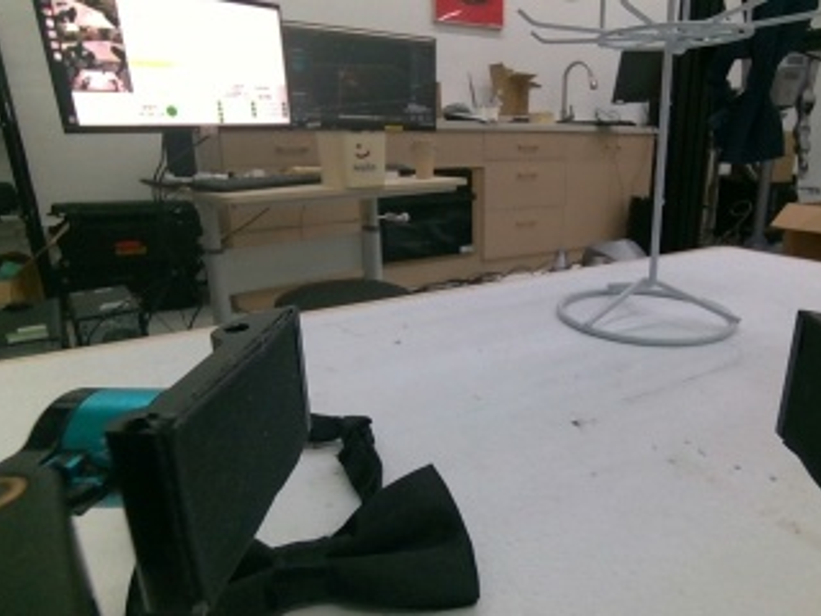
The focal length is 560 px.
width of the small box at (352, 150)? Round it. Probably around 0.17 m.
